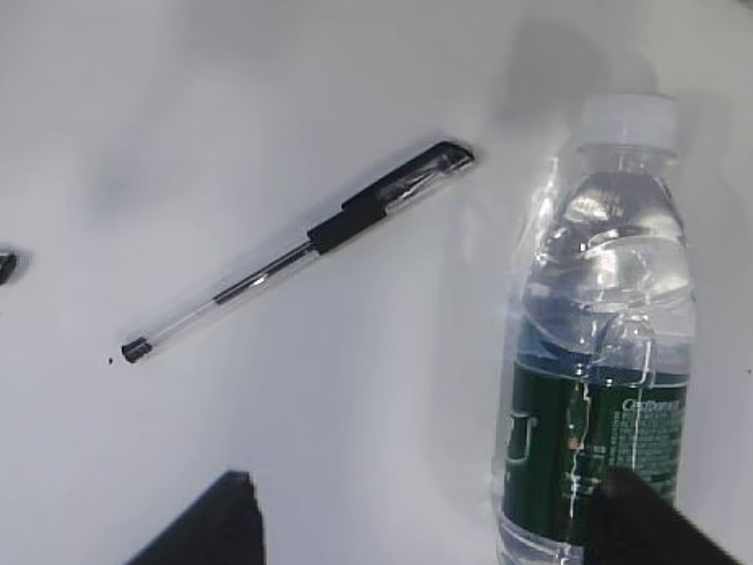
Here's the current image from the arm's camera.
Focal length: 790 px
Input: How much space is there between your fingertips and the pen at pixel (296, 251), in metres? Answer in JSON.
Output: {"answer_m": 0.194}
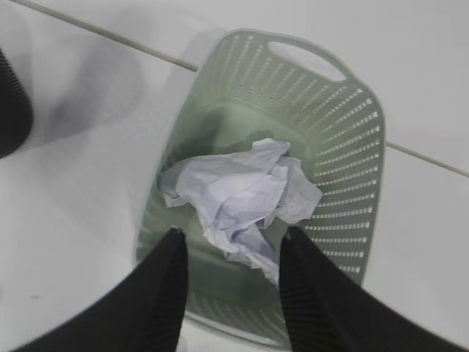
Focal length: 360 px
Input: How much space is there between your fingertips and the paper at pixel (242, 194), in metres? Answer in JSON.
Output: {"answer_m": 0.148}
